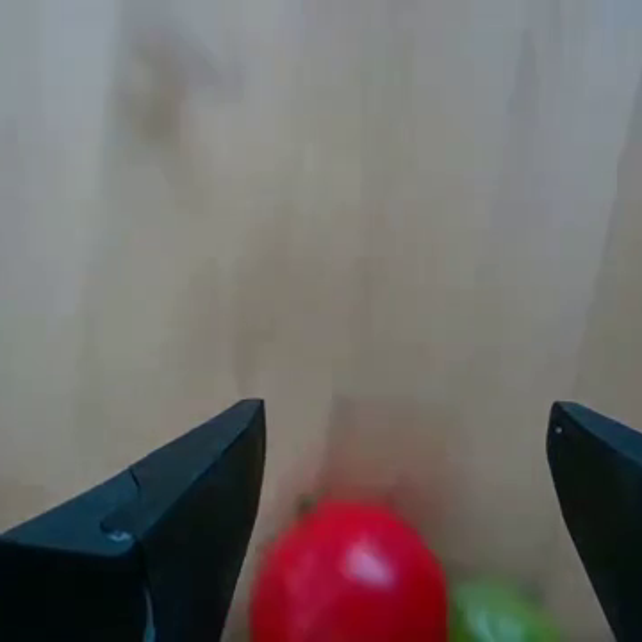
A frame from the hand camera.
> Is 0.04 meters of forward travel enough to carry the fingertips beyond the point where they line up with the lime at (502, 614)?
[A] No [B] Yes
A
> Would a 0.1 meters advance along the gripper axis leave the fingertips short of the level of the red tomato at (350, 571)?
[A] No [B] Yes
A
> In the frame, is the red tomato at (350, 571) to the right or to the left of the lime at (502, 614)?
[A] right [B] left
B
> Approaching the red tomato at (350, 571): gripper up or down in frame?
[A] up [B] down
B
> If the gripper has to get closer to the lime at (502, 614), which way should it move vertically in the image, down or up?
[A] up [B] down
B
